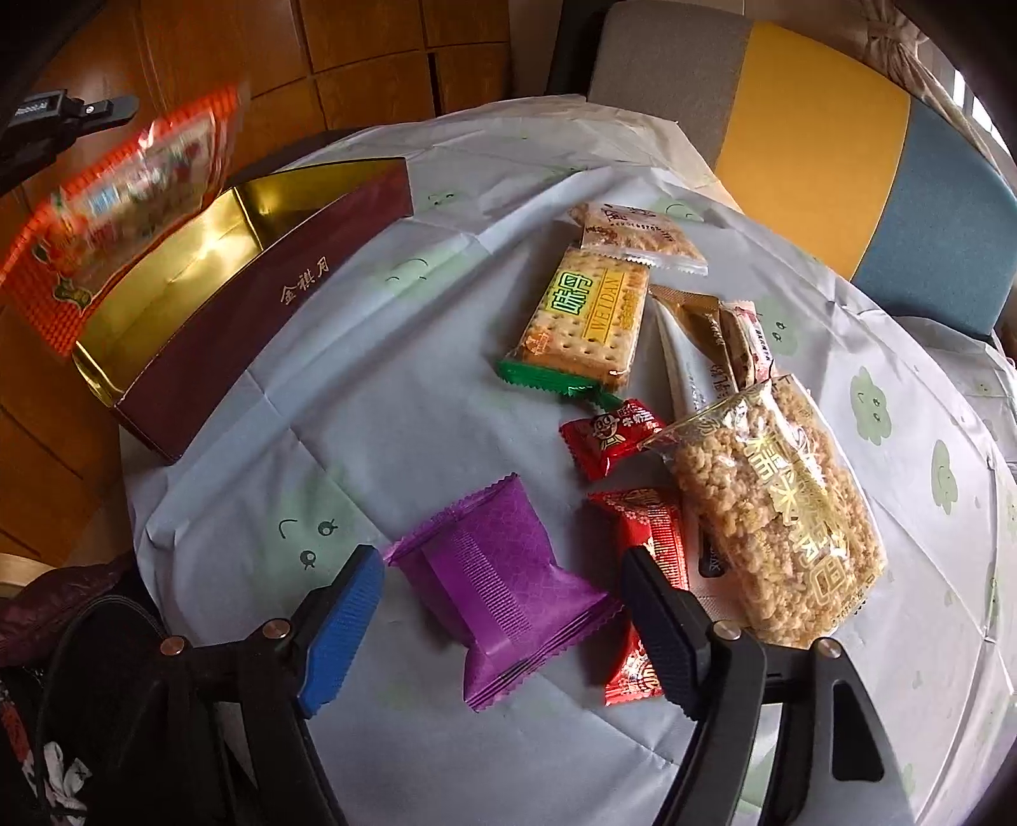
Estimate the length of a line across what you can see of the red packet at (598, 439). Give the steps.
Actual span ≈ 3.6 cm
Edges: (574, 457), (645, 406)
Span in pixels = √((645 − 574)² + (457 − 406)²) = 87 px
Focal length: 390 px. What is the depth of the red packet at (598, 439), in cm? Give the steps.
Depth = focal length × actual span ÷ span in pixels = 390 × 3.6 ÷ 87 = 16.1 cm
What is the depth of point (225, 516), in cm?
14.7
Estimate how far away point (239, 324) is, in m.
0.177
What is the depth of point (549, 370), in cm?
16.8
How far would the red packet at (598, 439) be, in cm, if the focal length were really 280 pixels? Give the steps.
Depth = focal length × actual span ÷ span in pixels = 280 × 3.6 ÷ 87 = 11.6 cm
